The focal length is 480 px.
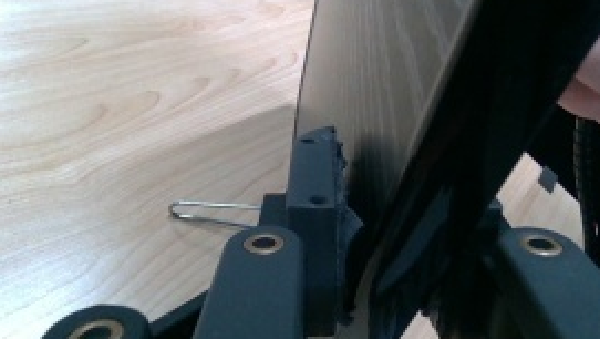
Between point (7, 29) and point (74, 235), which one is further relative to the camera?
point (7, 29)

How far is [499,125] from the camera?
6.1 centimetres

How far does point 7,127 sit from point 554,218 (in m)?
0.499

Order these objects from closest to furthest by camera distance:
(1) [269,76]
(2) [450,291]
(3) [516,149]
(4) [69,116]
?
1. (3) [516,149]
2. (2) [450,291]
3. (4) [69,116]
4. (1) [269,76]

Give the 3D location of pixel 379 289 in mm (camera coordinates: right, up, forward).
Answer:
(14, -21, 84)

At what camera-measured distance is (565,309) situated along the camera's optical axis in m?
0.060

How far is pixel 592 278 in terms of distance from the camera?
0.066m

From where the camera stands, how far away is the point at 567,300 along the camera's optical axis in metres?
0.062

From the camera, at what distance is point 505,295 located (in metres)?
0.071

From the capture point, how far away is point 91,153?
11.77 inches

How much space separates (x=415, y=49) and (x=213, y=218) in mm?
253

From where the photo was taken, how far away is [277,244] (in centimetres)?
7.8

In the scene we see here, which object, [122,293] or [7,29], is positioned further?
[7,29]

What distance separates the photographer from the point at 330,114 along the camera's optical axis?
18.1cm

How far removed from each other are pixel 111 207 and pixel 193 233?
0.049 meters

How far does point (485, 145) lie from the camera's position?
6.4 cm

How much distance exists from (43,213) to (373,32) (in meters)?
0.226

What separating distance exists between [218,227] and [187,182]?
1.45 inches

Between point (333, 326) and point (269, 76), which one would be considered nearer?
point (333, 326)

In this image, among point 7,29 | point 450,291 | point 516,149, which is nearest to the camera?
point 516,149

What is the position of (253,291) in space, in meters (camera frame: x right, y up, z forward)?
(-0.006, -0.017, 0.067)

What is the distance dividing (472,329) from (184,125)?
29.2cm

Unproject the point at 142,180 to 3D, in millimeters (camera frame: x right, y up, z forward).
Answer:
(-97, -7, 303)
